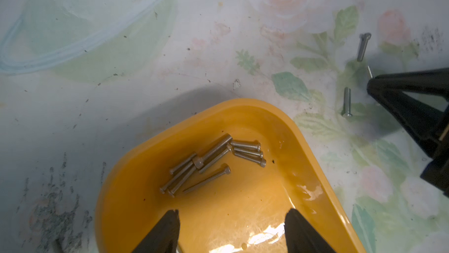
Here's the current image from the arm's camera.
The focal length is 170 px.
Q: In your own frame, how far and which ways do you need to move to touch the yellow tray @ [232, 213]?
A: 0.1 cm right, 7.8 cm down and 5.3 cm forward
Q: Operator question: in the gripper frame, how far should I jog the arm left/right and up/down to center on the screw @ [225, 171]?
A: 0.6 cm left and 4.3 cm down
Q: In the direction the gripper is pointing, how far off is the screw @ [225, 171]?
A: 7.4 cm
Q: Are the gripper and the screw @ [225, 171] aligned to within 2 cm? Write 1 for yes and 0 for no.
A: 0
